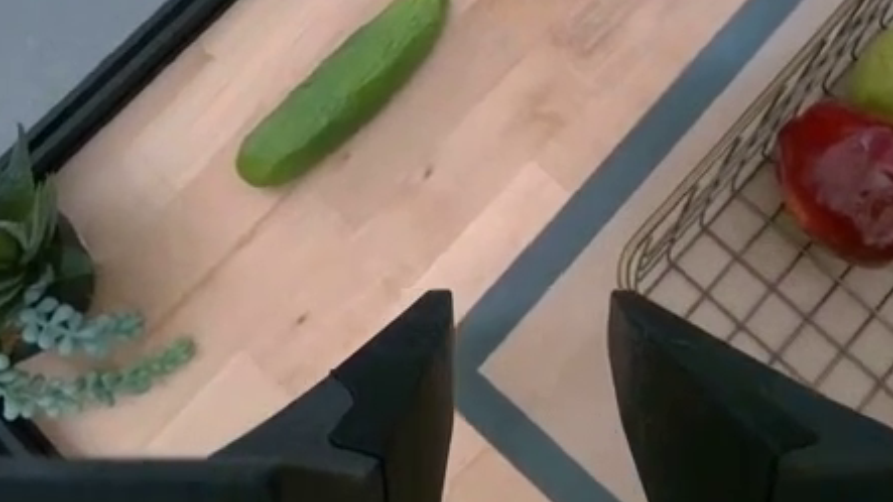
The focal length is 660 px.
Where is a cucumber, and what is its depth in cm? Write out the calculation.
Pixel: (373, 61)
Endpoints: (325, 58), (377, 112)
Span in the image = sqrt((377 - 325)^2 + (112 - 58)^2) = 75 px
Actual span: about 4.2 cm
Distance from the camera = focal length * actual span / span in the image = 660 * 4.2 / 75 = 37.0 cm
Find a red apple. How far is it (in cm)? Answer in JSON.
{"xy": [875, 190], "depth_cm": 31.1}
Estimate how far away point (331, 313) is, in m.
0.375
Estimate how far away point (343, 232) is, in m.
0.383
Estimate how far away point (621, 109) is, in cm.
39.2
